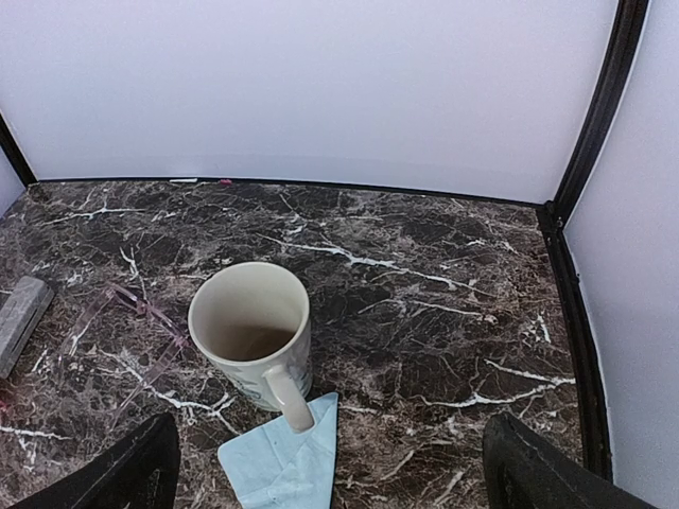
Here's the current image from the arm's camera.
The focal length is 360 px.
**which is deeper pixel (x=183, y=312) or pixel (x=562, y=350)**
Pixel (x=183, y=312).

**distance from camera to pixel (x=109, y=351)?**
15.4 inches.

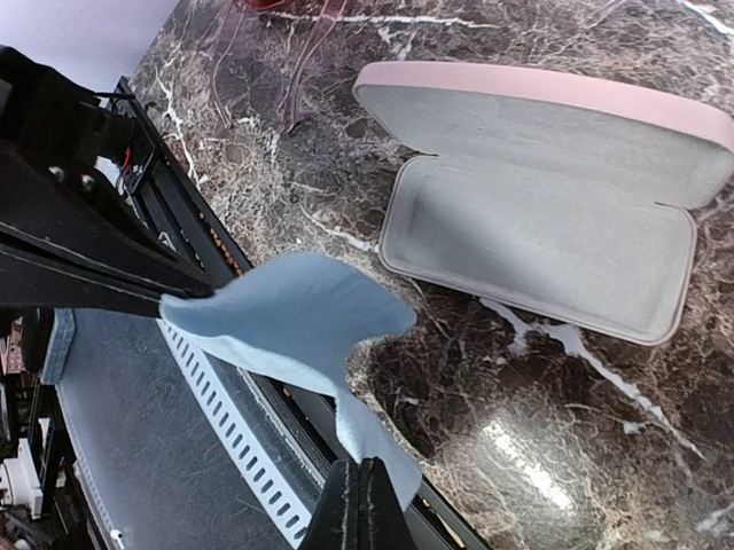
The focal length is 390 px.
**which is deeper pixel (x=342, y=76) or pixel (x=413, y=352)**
Pixel (x=342, y=76).

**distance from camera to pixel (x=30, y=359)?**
18.8 inches.

